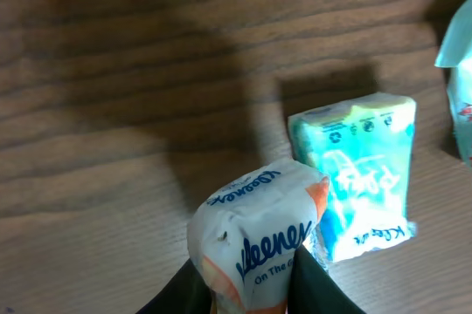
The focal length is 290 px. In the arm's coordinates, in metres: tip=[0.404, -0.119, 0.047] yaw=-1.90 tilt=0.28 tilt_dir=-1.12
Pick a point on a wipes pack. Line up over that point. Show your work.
Wipes pack: pixel (254, 221)
Where the gripper would land: (244, 257)
Gap right in the image ≈ -0.001 m
Gap up in the image ≈ 0.023 m
Image right, in the arm's axes = (cos(yaw), sin(yaw)) = (cos(-1.90), sin(-1.90)) = (-0.323, -0.946)
Image up, in the arm's axes = (-sin(yaw), cos(yaw)) = (0.946, -0.323)
Move = gap right * image right + gap up * image up = -0.001 * (-0.323, -0.946) + 0.023 * (0.946, -0.323) = (0.022, -0.006) m
Goal = tip + move = (0.404, -0.119) + (0.022, -0.006) = (0.426, -0.125) m
Length of the move = sqrt(0.022^2 + (-0.006)^2) = 0.023 m
Lined up already (within 0.02 m)? 0.023 >= 0.02, so no
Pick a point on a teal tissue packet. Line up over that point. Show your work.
Teal tissue packet: pixel (351, 135)
Where the gripper would land: (244, 257)
Gap right in the image ≈ 0.049 m
Gap up in the image ≈ 0.036 m
Image right, in the arm's axes = (cos(yaw), sin(yaw)) = (cos(-1.90), sin(-1.90)) = (-0.323, -0.946)
Image up, in the arm's axes = (-sin(yaw), cos(yaw)) = (0.946, -0.323)
Move = gap right * image right + gap up * image up = 0.049 * (-0.323, -0.946) + 0.036 * (0.946, -0.323) = (0.018, -0.058) m
Goal = tip + move = (0.404, -0.119) + (0.018, -0.058) = (0.422, -0.177) m
Length of the move = sqrt(0.018^2 + (-0.058)^2) = 0.061 m
Lined up already (within 0.02 m)? 0.061 >= 0.02, so no
